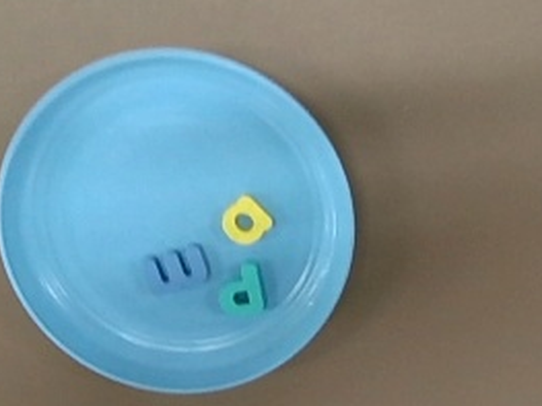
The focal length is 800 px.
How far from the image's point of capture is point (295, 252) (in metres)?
0.458

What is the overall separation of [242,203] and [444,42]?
0.463 feet

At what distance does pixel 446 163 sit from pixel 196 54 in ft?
0.501

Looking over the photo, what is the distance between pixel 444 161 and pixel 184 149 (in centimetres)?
14.6

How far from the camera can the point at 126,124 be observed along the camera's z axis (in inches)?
17.48

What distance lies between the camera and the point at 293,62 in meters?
0.441

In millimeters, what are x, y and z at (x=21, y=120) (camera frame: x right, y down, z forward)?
(-140, -46, 452)

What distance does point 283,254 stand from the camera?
18.08 inches

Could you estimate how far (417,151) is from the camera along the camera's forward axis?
45.2 centimetres

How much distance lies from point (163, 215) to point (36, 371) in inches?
5.25

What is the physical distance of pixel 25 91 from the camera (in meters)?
0.448

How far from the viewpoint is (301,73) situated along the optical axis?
44.2 centimetres

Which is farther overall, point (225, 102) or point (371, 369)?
point (371, 369)

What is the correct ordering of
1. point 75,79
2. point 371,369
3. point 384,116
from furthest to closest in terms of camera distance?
point 371,369, point 384,116, point 75,79

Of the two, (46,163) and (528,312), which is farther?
(528,312)

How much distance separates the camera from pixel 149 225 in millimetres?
459

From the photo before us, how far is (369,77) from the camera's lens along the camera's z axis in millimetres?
442

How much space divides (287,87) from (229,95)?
0.033 metres

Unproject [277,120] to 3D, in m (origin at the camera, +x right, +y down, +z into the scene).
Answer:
(0.003, -0.044, 0.433)

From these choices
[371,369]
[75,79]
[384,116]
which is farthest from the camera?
[371,369]

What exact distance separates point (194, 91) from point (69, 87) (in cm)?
6.6

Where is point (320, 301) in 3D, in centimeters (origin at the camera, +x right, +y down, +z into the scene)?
(2.8, 5.6, 45.1)

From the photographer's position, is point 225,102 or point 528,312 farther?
point 528,312
